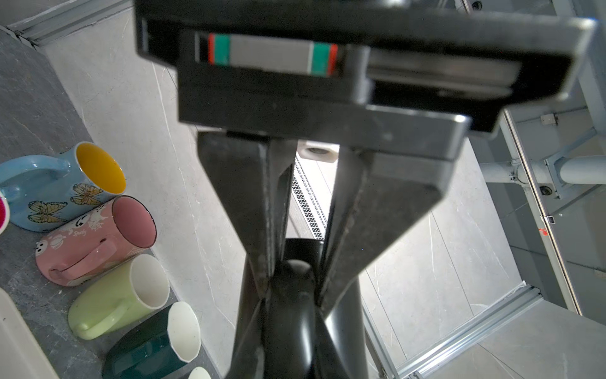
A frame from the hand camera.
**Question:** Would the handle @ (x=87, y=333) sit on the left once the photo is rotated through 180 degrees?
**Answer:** no

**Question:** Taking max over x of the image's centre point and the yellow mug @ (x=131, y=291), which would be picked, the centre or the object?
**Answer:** the centre

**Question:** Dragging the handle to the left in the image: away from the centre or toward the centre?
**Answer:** away from the centre

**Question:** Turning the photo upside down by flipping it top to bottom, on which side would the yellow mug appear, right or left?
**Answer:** left

